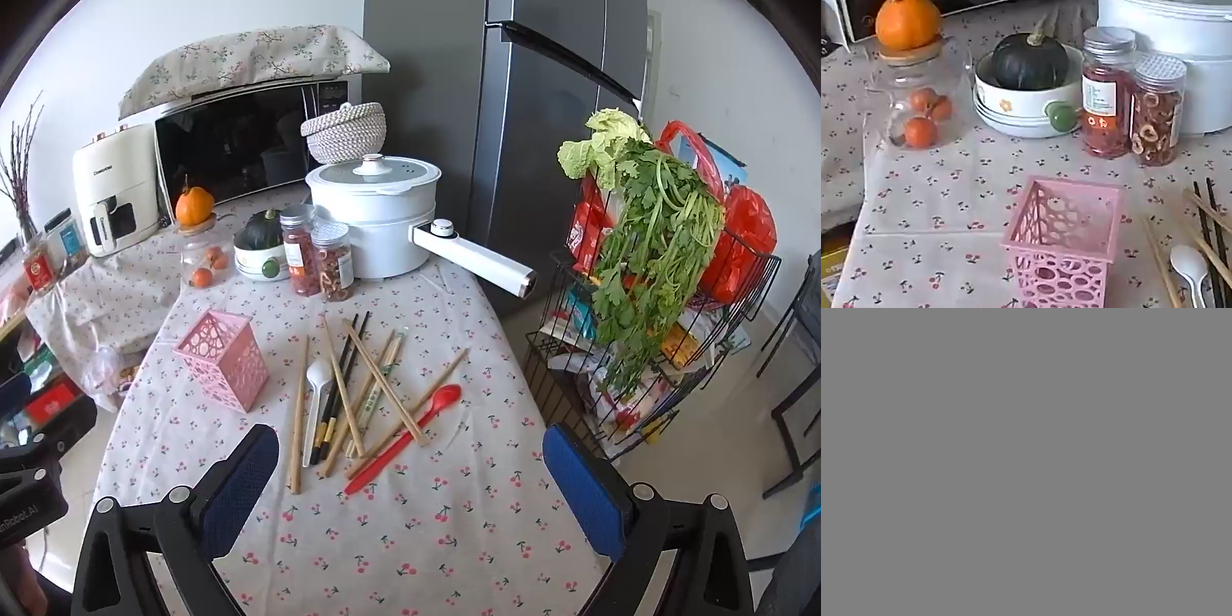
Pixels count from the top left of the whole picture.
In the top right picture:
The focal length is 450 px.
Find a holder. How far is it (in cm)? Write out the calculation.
Pixel: (1066, 261)
Edges: (1005, 247), (1113, 261)
Apparent size = √((1113 - 1005)² + (261 - 247)²) = 109 px
Physical size ≈ 7.3 cm
Distance = focal length × physical size / apparent size = 450 × 7.3 / 109 = 30.1 cm
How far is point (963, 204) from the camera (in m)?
0.48
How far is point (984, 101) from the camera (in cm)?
55.1
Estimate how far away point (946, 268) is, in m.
0.41
